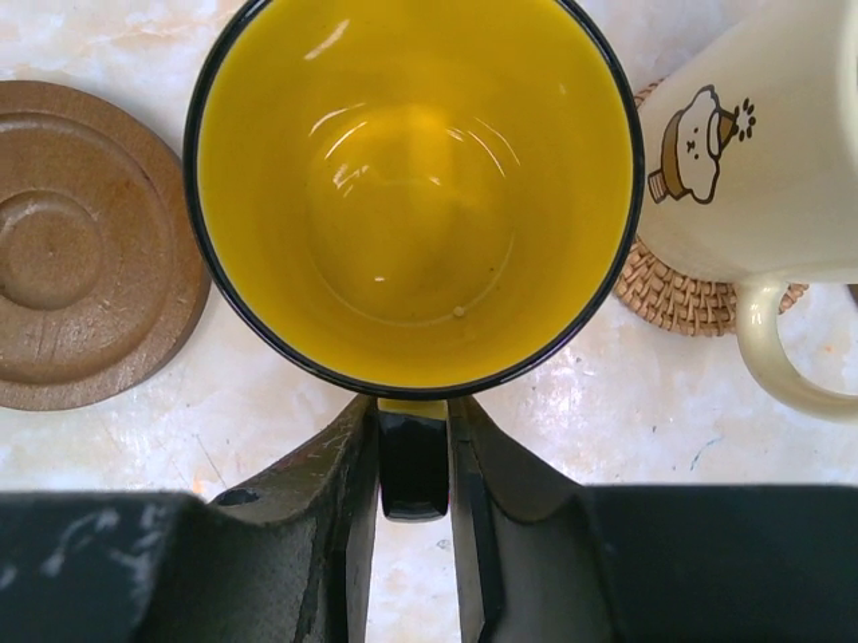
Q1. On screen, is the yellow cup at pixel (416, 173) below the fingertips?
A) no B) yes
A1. A) no

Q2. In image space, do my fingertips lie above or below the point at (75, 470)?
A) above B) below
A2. A) above

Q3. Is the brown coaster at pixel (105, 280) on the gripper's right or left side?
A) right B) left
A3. B) left

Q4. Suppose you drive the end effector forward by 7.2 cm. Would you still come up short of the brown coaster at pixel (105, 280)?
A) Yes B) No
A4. B) No

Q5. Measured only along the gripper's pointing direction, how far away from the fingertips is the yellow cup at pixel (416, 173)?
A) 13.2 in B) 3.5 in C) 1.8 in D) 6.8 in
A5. C) 1.8 in

